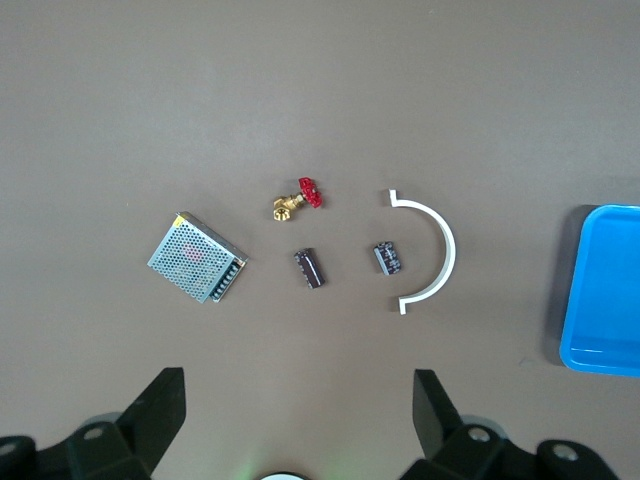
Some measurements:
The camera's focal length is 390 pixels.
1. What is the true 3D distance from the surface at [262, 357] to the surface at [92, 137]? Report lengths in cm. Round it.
Roughly 46 cm
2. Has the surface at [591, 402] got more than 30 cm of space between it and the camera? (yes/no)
Yes
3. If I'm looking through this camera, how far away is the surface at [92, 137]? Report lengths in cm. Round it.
Roughly 63 cm
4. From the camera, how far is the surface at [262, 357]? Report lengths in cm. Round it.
Roughly 67 cm
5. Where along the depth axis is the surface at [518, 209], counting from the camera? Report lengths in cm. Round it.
Roughly 60 cm
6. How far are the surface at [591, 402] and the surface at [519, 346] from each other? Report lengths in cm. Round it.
Roughly 16 cm
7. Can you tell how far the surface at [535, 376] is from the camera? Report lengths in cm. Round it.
Roughly 64 cm
